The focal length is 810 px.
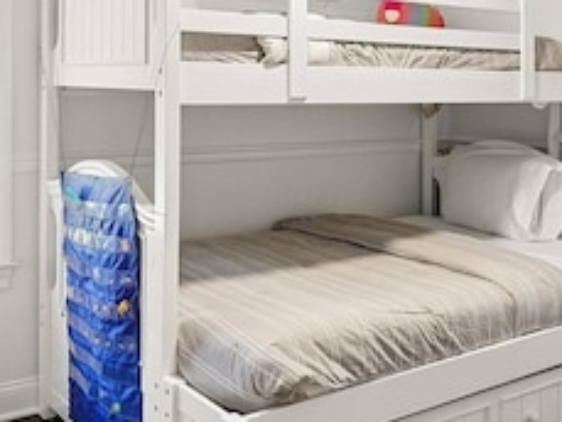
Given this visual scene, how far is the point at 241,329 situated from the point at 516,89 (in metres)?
1.65

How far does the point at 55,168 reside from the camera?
3.26 meters

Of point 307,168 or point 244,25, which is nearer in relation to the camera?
point 244,25

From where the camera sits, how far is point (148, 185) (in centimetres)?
357

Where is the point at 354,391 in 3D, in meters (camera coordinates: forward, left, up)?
(2.37, -0.22, -0.50)

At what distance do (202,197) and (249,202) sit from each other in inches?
9.4

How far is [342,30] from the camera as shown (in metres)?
2.78

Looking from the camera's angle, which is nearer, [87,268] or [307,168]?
[87,268]

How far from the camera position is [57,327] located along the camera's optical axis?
10.6 ft

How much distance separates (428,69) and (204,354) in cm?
135

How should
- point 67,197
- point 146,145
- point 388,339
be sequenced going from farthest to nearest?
point 146,145
point 67,197
point 388,339

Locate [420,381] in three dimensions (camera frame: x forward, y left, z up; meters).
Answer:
(2.49, -0.43, -0.50)

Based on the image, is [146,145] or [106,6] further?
[146,145]

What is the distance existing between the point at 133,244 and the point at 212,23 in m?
0.70

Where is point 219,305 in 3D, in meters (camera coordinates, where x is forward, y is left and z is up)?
(2.59, 0.18, -0.28)

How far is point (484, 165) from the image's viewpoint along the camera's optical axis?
3.73m

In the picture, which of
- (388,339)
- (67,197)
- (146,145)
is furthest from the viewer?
(146,145)

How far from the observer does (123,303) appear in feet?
8.50

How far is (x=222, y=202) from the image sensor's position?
374 centimetres

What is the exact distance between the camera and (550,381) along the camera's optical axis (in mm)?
2844

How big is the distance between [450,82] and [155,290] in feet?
4.56

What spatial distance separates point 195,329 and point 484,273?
3.40 feet

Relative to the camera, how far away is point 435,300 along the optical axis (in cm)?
261
